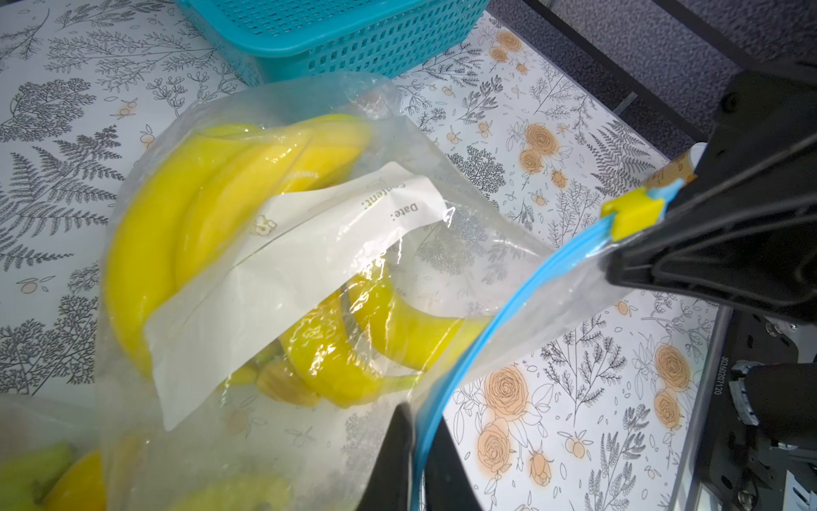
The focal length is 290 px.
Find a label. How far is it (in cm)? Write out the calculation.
Pixel: (316, 236)
Edge pixels: (244, 235), (305, 313)
Span in pixels = √((305 − 244)² + (313 − 235)²) = 99 px
Physical span ≈ 4.4 cm
Depth = focal length × physical span / span in pixels = 290 × 4.4 / 99 = 12.9 cm
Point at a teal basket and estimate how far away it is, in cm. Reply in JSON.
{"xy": [282, 39], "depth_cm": 18.1}
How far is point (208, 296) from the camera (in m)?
0.129
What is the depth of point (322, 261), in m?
0.130
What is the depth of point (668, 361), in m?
0.282
